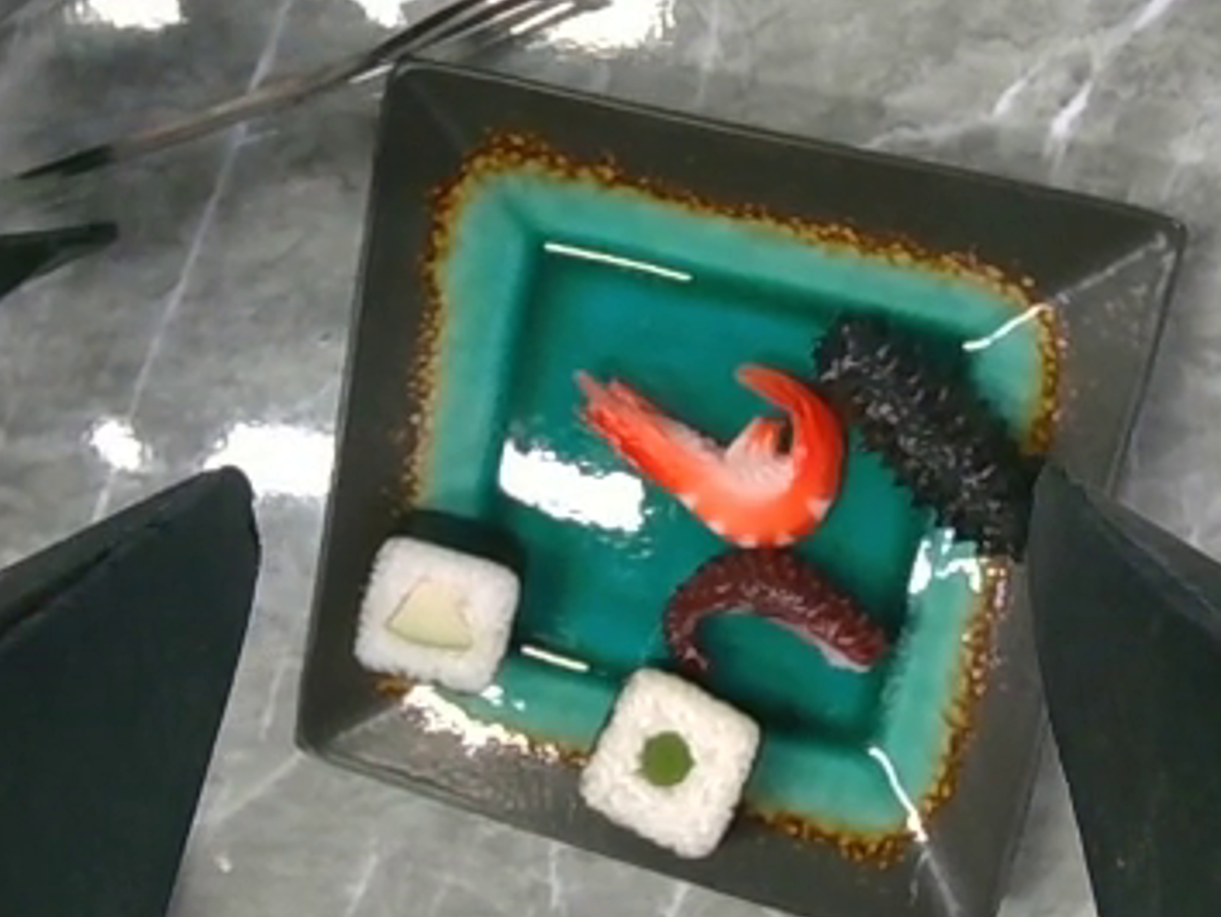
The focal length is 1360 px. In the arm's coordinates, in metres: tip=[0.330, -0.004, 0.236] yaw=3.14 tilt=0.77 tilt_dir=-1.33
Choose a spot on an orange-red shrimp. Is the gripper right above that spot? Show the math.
Orange-red shrimp: pixel (726, 453)
Going straight down, the gripper lands at: (857, 297)
Offset right in the picture: about -0.034 m
Offset up in the picture: about -0.042 m
Picture right, in the arm's axes = (cos(yaw), sin(yaw)) = (cos(3.14), sin(3.14)) = (-1.000, 0.002)
Picture up, in the arm's axes = (-sin(yaw), cos(yaw)) = (-0.002, -1.000)
Move = offset right * picture right + offset up * picture up = -0.034 * (-1.000, 0.002) + (-0.042) * (-0.002, -1.000) = (0.034, 0.042) m
Target = tip + move = (0.330, -0.004) + (0.034, 0.042) = (0.364, 0.038) m
Length of the move = sqrt(0.034^2 + 0.042^2) = 0.054 m
Lined up (within 0.02 m)? 0.054 >= 0.02, so no
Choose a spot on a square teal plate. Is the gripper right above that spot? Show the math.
Square teal plate: pixel (457, 291)
Going straight down, the gripper lands at: (857, 297)
Offset right in the picture: about -0.110 m
Offset up in the picture: about 0.000 m
Picture right, in the arm's axes = (cos(yaw), sin(yaw)) = (cos(3.14), sin(3.14)) = (-1.000, 0.002)
Picture up, in the arm's axes = (-sin(yaw), cos(yaw)) = (-0.002, -1.000)
Move = offset right * picture right + offset up * picture up = -0.110 * (-1.000, 0.002) + 0.000 * (-0.002, -1.000) = (0.110, 0.000) m
Target = tip + move = (0.330, -0.004) + (0.110, 0.000) = (0.440, -0.004) m
Length of the move = sqrt(0.110^2 + 0.000^2) = 0.110 m
Lined up (within 0.02 m)? 0.110 >= 0.02, so no
